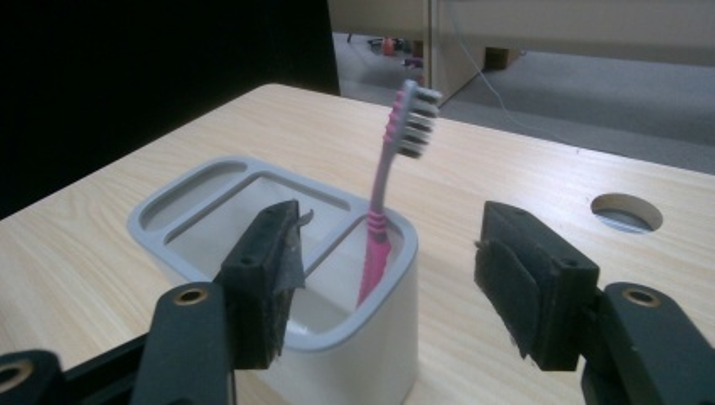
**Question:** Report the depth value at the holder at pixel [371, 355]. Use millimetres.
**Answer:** 147

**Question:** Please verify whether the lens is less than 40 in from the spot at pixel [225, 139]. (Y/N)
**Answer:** Y

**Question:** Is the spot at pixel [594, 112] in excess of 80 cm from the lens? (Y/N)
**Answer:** Y

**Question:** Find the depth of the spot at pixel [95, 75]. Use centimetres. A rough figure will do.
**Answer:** 70

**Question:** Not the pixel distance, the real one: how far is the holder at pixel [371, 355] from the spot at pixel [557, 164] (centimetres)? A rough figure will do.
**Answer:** 31

